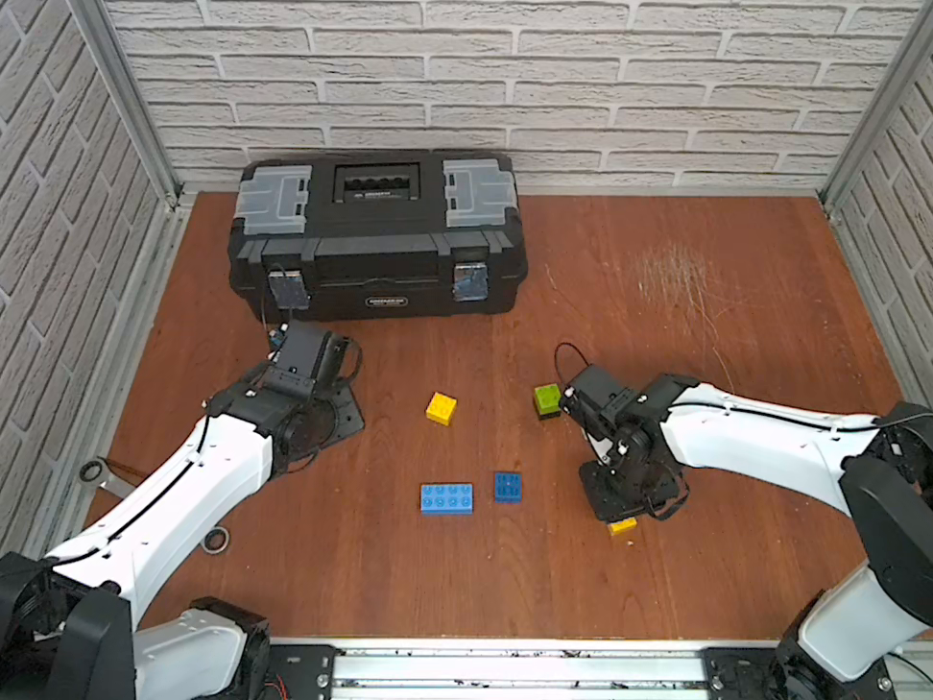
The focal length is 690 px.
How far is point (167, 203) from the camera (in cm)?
126.2
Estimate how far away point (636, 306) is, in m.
1.08
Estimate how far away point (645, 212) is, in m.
1.21
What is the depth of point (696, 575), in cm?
83.5
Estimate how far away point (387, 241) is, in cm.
93.0
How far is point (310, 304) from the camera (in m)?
0.99
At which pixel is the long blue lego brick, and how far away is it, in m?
(438, 499), 0.872 m
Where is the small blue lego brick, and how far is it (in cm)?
(509, 487), 88.2 cm
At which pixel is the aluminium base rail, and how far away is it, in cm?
(431, 689), 77.4 cm
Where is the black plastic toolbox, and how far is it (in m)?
(371, 236), 0.934 m
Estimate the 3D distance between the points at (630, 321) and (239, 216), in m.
0.59
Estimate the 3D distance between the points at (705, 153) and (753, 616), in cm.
72.5
